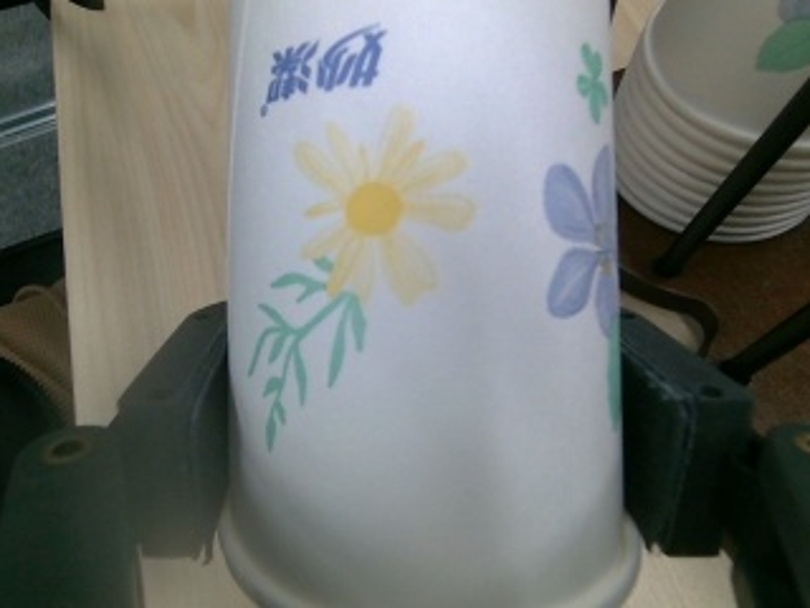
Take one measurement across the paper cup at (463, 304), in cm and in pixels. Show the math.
Physical size ≈ 4.2 cm
Edges: (231, 304), (616, 304)
Size in pixels = 616 - 231 = 385 px
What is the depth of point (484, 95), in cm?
5.1
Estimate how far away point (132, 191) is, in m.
0.23
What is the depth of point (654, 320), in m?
0.18
